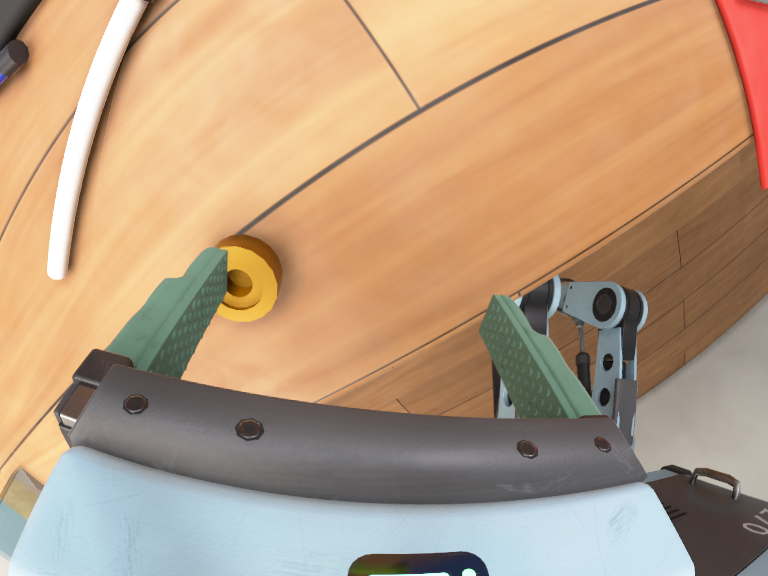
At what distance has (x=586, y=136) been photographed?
187 millimetres

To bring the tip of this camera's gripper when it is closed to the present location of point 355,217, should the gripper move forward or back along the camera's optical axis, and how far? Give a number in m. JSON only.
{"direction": "forward", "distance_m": 0.051}

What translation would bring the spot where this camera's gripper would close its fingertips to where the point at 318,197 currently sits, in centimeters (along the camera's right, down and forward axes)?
(-2.6, -5.1, 4.3)

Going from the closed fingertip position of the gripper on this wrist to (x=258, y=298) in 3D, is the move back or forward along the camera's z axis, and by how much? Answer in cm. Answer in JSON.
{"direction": "forward", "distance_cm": 5.3}

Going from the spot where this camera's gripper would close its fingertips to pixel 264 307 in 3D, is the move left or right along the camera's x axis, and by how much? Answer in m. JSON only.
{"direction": "left", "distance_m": 0.059}

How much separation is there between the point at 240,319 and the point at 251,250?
45 mm

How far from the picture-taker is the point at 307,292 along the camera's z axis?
223mm

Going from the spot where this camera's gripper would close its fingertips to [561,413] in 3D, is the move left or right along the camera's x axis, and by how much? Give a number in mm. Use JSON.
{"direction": "right", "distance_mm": 61}

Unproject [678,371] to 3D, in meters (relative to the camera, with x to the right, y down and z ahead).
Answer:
(1.450, 0.411, 1.413)

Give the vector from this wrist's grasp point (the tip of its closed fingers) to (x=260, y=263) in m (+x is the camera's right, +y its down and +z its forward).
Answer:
(-0.057, -0.015, 0.040)

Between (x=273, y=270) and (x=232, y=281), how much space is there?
0.116ft

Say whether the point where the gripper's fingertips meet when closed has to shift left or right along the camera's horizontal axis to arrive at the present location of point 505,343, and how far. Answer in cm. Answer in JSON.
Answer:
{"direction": "right", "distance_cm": 5.6}

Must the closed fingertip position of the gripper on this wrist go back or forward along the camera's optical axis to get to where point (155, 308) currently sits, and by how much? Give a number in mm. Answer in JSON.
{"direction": "back", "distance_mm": 58}

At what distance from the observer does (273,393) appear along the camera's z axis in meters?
0.26

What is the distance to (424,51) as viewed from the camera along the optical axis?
0.532ft

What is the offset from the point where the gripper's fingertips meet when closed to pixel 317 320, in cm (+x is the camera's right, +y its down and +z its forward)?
(-3.3, 1.8, 8.1)

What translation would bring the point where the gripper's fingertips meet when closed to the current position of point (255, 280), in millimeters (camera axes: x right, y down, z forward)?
(-62, -6, 47)

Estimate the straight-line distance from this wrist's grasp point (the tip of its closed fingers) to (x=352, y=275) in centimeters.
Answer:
6.9

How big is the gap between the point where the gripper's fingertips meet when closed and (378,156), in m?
0.08

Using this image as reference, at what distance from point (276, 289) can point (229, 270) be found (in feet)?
0.10
